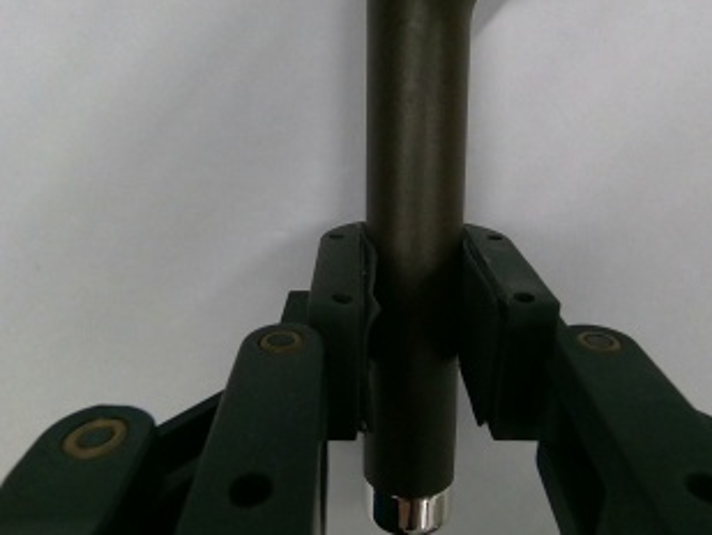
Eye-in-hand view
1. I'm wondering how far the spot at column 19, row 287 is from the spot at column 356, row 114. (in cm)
8.6 centimetres
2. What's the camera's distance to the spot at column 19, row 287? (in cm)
11.7 centimetres
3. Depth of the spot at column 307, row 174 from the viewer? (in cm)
10.8 centimetres
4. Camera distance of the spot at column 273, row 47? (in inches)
4.1 inches
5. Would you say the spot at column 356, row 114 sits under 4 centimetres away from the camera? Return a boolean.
false
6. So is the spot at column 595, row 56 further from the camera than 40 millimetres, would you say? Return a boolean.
true
